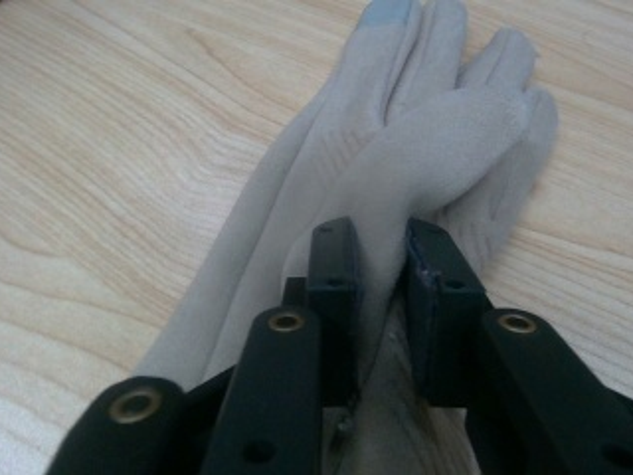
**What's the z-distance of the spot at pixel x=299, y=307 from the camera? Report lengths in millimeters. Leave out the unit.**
73

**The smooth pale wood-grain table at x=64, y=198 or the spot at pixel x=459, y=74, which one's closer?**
smooth pale wood-grain table at x=64, y=198

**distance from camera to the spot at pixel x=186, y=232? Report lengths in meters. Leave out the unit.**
0.124

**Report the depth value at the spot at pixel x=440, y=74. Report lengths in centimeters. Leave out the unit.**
14.2

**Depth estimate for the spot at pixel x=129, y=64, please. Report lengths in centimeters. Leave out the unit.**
15.9

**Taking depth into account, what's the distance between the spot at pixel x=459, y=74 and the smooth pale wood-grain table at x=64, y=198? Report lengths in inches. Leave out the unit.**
5.4

